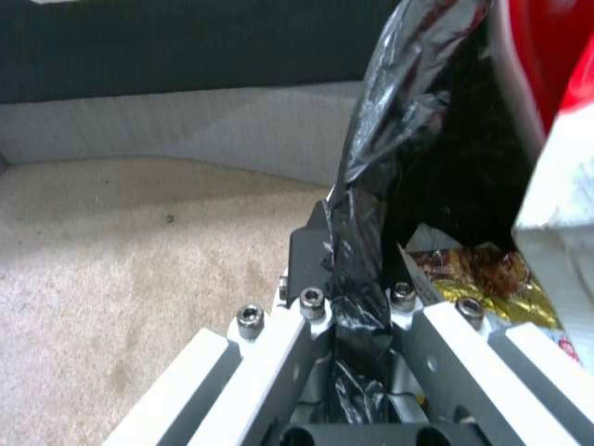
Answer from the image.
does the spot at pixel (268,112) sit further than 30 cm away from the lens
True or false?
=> True.
